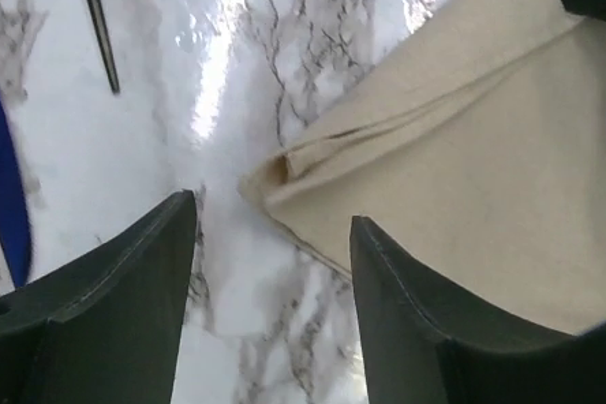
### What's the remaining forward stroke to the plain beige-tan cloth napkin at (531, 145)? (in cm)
approx. 12.7 centimetres

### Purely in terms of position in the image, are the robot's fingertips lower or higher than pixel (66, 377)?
higher

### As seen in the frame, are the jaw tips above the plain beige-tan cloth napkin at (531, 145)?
no

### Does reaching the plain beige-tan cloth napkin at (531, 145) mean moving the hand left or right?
right

